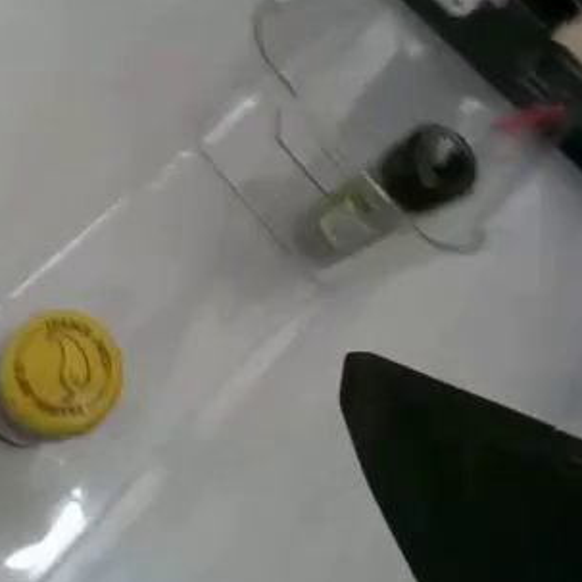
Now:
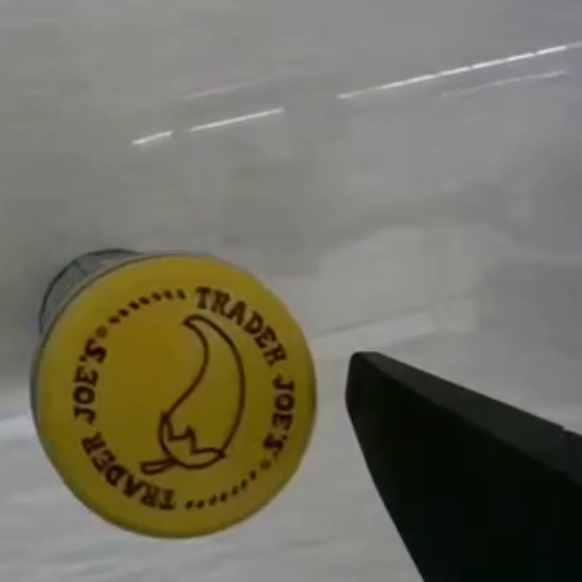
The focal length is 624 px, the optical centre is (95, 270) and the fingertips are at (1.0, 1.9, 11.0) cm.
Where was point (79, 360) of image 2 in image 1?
[14, 361]
